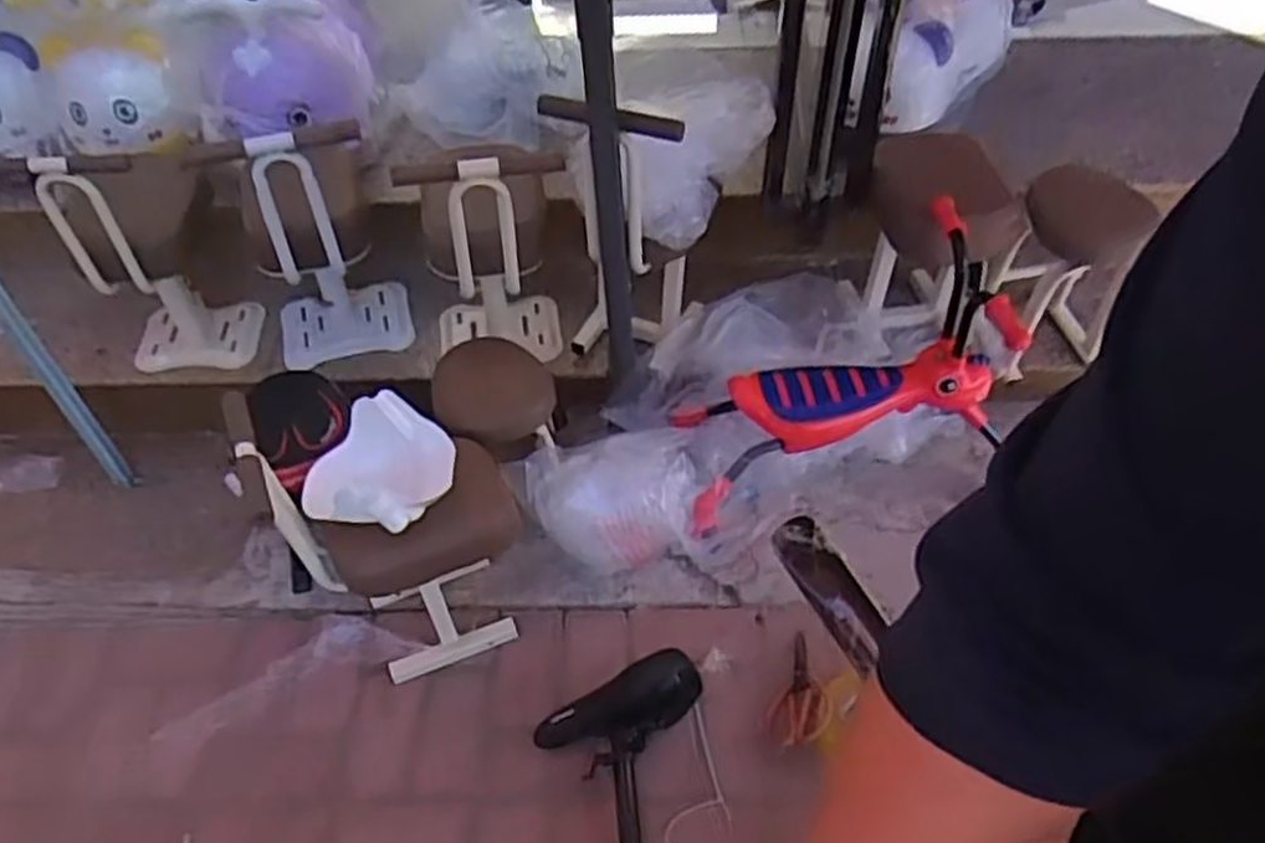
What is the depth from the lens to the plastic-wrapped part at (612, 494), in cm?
144.7
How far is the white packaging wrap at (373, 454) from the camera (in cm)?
118.3
